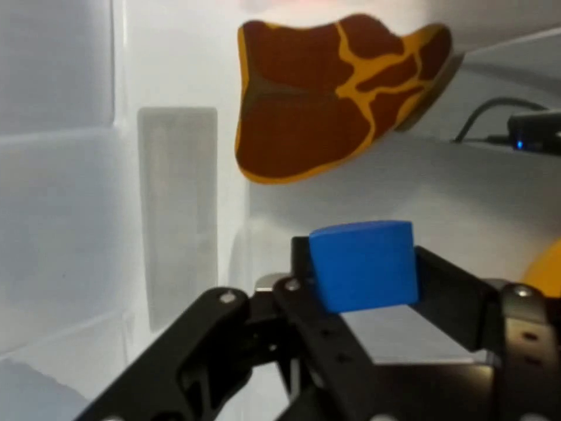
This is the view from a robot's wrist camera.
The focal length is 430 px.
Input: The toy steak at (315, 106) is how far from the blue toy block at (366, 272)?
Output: 2.7 inches
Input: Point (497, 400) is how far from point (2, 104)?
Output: 12.0 inches
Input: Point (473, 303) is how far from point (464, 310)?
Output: 0.6 inches
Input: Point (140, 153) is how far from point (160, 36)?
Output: 2.5 inches
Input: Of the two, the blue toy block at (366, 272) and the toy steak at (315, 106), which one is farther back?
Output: the toy steak
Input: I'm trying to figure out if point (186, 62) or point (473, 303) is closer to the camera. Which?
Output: point (473, 303)
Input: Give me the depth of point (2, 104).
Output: 10.6 inches
